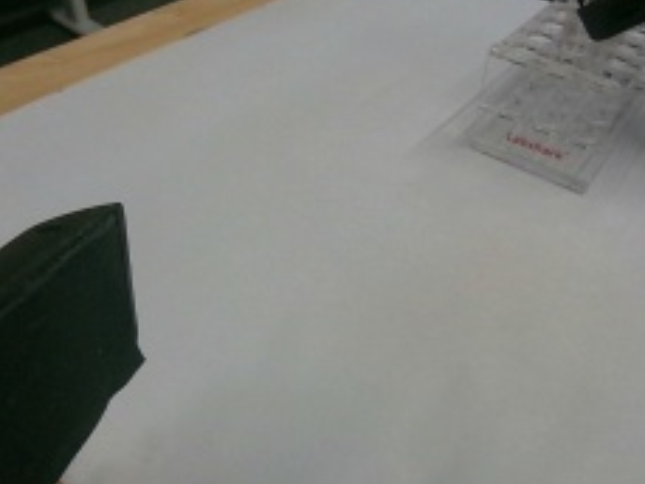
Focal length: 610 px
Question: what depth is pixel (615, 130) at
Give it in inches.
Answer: It's 16.2 inches away.

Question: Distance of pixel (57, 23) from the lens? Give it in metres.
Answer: The depth is 1.830 metres.

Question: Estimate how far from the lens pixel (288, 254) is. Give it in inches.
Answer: 12.8 inches or so.

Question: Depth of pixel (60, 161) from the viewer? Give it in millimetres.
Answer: About 381 millimetres.

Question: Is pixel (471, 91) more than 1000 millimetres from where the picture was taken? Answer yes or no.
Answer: no

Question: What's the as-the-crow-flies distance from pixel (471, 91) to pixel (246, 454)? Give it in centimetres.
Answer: Estimated: 31.4 centimetres.

